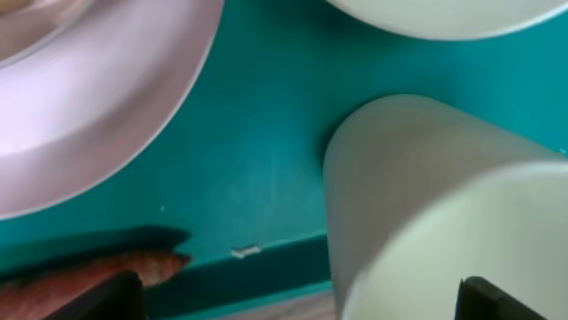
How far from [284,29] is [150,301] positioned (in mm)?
118

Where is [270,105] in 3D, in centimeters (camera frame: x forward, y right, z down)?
(16.2, -0.5, -2.0)

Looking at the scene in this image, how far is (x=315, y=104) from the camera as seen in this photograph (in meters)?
0.162

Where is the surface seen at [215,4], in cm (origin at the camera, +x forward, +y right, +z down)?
(12.9, -2.0, -4.6)

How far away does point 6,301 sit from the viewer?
0.165 m

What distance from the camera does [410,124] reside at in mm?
127

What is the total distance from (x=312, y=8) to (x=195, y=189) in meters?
0.081

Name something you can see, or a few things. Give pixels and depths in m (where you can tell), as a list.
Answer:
- carrot stick (3,312): 0.164 m
- white cup (478,233)
- teal tray (262,183): 0.174 m

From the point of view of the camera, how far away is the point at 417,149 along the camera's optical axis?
10.9 centimetres

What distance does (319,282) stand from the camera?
176 mm

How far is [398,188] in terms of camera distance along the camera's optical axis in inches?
3.87

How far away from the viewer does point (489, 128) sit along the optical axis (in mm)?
119

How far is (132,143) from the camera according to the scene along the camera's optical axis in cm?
14.4

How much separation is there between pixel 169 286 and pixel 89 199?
0.047m

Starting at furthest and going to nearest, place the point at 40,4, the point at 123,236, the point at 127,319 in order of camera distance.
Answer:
the point at 123,236, the point at 40,4, the point at 127,319

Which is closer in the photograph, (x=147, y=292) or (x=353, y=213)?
(x=353, y=213)

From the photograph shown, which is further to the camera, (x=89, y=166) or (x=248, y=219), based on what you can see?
(x=248, y=219)

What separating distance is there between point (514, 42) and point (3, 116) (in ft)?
0.592
